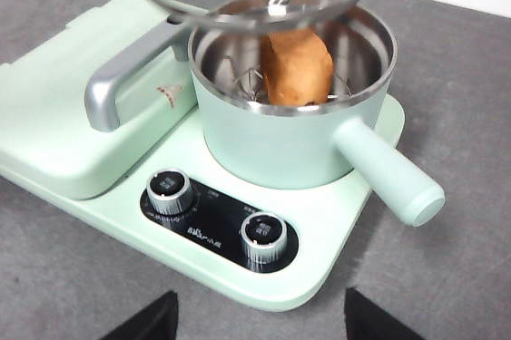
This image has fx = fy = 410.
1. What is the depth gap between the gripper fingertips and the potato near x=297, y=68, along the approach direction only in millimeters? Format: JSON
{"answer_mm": 215}
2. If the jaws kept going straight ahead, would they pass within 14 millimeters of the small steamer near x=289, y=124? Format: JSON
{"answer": false}
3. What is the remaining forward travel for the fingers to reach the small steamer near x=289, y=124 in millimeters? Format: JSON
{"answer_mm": 175}
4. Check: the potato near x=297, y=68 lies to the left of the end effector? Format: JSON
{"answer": false}
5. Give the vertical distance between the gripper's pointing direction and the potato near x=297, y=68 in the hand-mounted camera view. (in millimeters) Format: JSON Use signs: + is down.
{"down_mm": -57}
